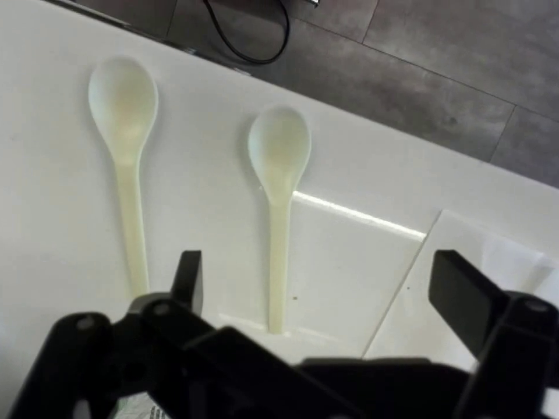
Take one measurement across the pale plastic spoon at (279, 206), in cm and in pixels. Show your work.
Physical span ≈ 14.7 cm
Edges: (279, 107), (279, 333)
Apparent span = 333 - 107 = 226 px
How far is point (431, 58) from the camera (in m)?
1.097
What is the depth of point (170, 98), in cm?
24.1
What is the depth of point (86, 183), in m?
0.250
